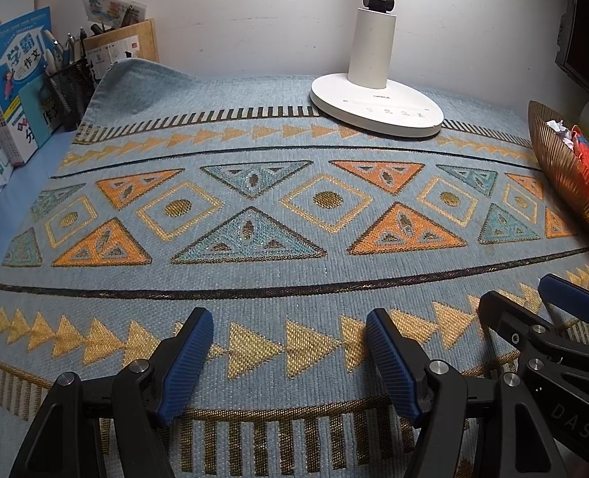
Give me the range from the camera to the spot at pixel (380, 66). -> I'd say 26.0 cm.
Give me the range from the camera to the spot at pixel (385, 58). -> I'd say 25.3 cm.
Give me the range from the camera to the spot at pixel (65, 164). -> I'd say 20.6 cm.
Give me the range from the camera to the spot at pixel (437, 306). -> I'd say 12.9 cm.
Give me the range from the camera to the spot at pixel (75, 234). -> I'd say 14.9 cm.
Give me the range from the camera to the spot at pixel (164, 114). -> I'd say 26.1 cm.
